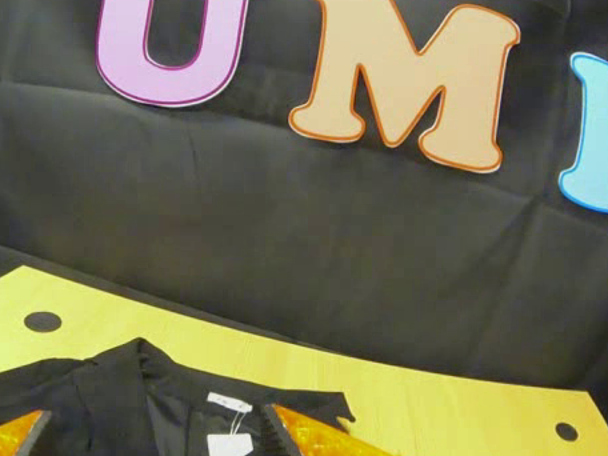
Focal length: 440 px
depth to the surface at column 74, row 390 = 39.1 centimetres
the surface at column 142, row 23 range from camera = 64.6 centimetres
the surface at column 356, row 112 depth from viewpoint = 66.3 centimetres
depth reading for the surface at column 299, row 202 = 69.8 centimetres
